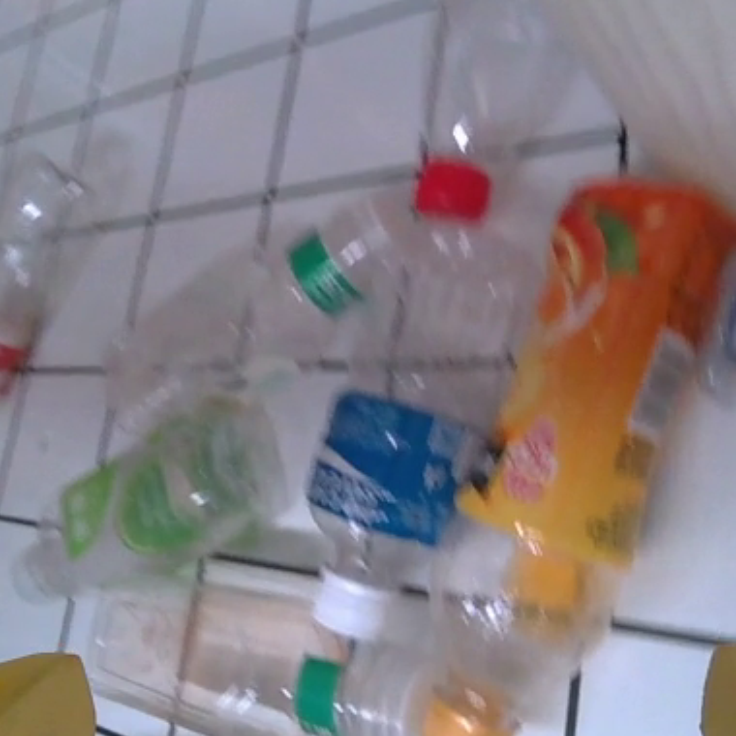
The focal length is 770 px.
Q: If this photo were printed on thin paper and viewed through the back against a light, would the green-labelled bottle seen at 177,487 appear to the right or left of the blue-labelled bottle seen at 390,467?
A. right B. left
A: A.
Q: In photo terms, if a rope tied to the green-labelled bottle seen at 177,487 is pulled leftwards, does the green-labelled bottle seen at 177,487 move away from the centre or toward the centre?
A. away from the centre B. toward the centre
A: A.
